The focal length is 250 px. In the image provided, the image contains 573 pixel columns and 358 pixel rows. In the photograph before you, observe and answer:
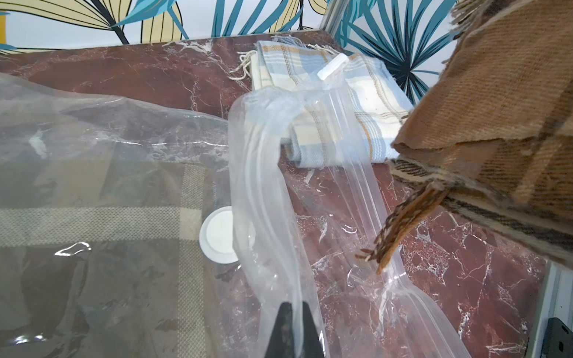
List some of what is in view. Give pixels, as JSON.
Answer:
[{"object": "olive checked blanket", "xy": [54, 257]}]

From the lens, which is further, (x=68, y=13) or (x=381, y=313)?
(x=68, y=13)

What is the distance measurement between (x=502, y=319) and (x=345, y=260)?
0.259 metres

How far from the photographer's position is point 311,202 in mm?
366

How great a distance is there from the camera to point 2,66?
12.88 inches

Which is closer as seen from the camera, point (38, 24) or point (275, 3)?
point (38, 24)

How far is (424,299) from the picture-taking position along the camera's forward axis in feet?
1.111

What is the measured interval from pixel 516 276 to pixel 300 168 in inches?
16.15

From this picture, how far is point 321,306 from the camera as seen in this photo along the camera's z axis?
29.3cm

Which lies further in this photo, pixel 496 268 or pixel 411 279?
pixel 496 268

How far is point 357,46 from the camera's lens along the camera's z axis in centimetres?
70.0

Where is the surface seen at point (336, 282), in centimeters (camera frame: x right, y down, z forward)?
(6.3, 12.1, 31.4)

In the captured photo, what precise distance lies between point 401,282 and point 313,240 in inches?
5.37

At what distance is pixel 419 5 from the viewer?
21.50 inches

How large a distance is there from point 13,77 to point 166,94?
17.4cm

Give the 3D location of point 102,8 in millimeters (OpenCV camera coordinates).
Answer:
(-288, -251, 390)

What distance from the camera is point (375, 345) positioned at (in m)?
0.288

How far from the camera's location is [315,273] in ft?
1.021
